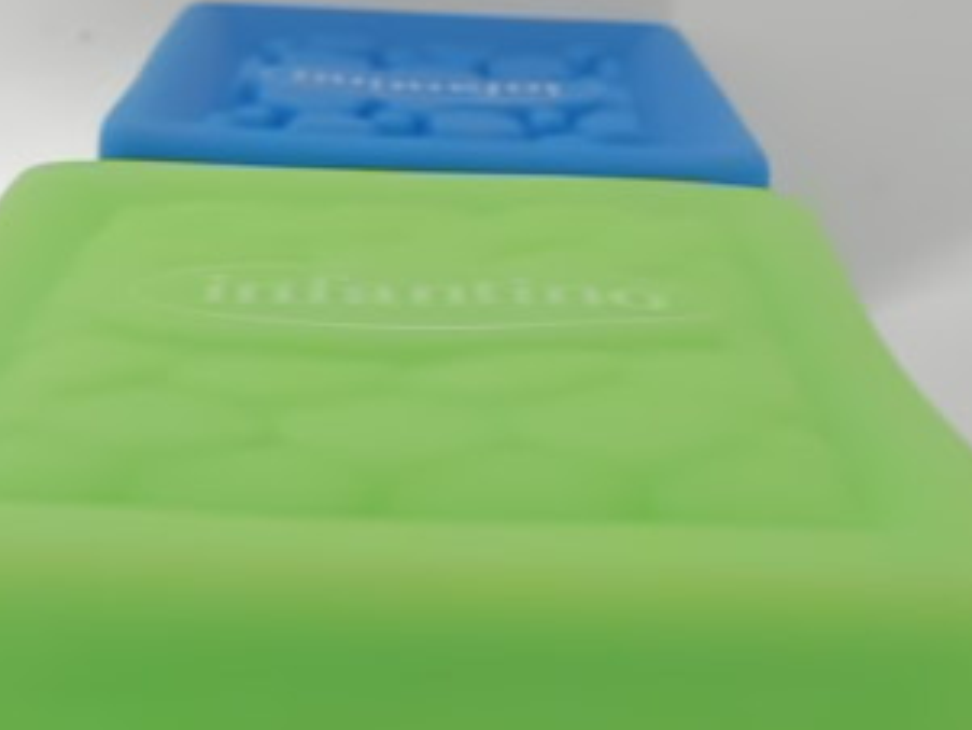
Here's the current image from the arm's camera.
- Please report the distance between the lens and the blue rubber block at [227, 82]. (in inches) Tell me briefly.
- From the lens, the blue rubber block at [227, 82] is about 5.8 inches away.
